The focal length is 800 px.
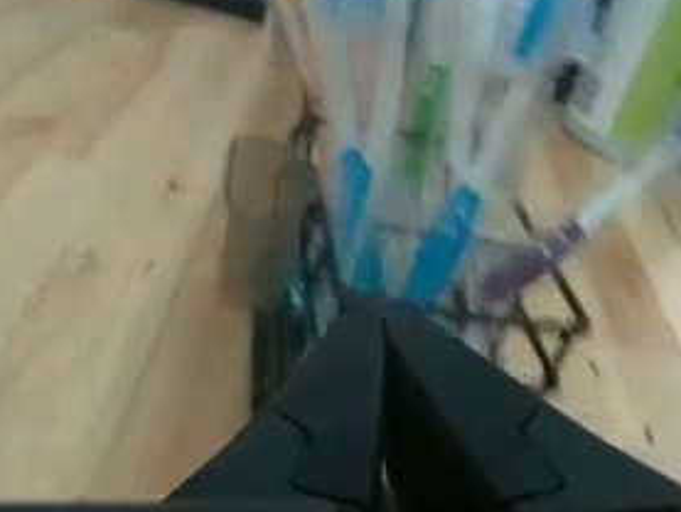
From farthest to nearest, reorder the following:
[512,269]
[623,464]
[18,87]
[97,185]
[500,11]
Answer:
1. [18,87]
2. [97,185]
3. [512,269]
4. [500,11]
5. [623,464]

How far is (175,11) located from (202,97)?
18.5 centimetres

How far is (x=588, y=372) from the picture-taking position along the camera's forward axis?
1.266ft

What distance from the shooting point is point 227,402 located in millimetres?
310

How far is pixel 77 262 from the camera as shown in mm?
356

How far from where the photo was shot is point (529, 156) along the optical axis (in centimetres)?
59.4

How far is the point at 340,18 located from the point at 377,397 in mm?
132

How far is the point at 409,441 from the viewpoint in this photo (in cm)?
8.9

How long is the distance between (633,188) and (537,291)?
20.6 cm

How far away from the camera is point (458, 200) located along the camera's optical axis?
203mm

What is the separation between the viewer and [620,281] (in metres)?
0.469

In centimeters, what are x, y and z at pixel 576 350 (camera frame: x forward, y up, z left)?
(39.9, -4.6, -11.6)

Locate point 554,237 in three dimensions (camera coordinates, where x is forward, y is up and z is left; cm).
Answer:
(23.6, 0.6, -6.3)

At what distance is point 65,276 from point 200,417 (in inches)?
3.80

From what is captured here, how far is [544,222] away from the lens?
50.8cm

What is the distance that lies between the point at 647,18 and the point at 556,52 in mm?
417

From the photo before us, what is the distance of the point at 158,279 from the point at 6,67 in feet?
0.772

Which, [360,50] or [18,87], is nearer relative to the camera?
[360,50]

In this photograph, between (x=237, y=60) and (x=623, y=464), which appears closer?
(x=623, y=464)

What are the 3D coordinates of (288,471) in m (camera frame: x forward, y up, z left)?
(0.064, -0.017, 0.004)

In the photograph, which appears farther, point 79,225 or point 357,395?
point 79,225

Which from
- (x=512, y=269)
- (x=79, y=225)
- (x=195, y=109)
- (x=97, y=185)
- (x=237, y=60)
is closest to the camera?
(x=512, y=269)

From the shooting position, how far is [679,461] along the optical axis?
350mm
